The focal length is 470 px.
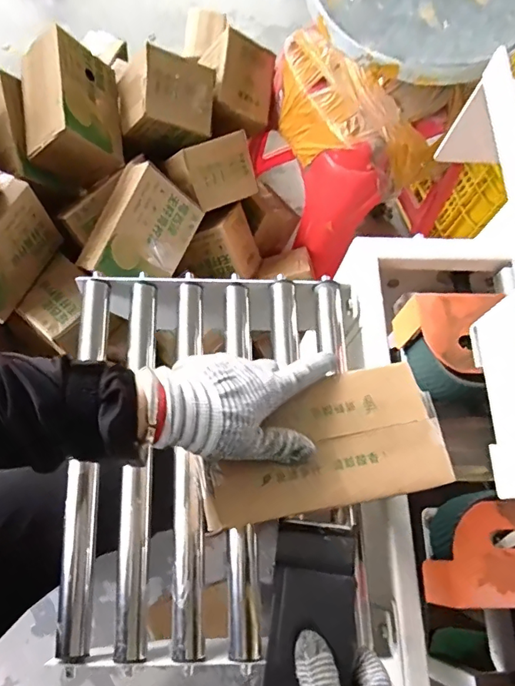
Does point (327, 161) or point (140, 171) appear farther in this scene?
point (327, 161)

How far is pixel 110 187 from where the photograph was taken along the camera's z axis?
0.79 metres

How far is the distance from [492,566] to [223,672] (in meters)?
0.68

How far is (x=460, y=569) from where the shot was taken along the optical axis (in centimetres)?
39.4

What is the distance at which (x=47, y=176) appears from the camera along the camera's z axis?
2.558ft

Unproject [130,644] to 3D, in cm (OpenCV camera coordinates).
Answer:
(-11.5, 27.6, 38.5)

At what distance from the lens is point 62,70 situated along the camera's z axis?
0.73 metres

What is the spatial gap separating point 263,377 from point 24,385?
16.1 centimetres

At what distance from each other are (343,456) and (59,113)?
658mm

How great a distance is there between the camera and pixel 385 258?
0.60 m

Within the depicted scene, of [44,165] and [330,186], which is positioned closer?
[44,165]

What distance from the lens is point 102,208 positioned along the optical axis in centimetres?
77.8

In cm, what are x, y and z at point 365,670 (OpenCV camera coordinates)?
(7.5, 22.5, 30.3)

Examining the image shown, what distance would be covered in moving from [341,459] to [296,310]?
249 mm

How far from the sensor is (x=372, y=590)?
0.45 metres

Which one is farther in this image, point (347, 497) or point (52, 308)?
point (52, 308)

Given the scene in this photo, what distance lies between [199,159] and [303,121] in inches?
7.05

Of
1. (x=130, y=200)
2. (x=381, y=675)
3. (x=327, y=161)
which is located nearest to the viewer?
(x=381, y=675)

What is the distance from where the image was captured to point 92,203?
0.78m

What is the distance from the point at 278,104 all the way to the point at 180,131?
0.563 ft

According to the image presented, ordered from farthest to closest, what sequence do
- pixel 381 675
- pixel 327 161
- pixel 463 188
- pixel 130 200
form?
pixel 463 188 > pixel 327 161 > pixel 130 200 > pixel 381 675

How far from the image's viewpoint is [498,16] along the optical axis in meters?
0.73

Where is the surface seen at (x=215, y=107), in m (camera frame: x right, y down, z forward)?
(-0.072, -0.363, 0.813)
